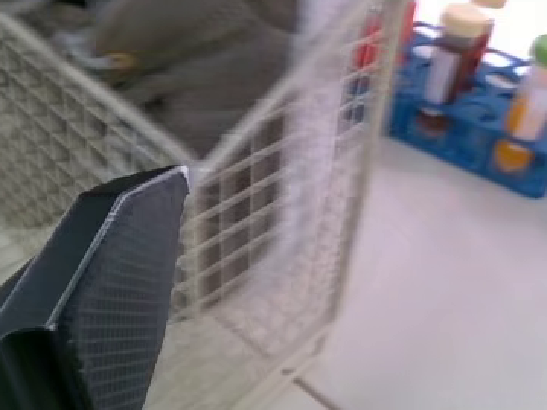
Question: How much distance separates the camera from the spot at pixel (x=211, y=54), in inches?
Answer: 6.2 inches

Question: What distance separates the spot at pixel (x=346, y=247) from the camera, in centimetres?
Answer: 28.7 centimetres

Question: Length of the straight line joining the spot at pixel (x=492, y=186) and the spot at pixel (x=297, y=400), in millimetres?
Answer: 254 millimetres

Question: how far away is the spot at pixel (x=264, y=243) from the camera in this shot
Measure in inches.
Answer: 8.8 inches

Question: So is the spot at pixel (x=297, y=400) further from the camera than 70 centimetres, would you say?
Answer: no

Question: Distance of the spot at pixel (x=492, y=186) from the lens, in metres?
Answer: 0.473 metres

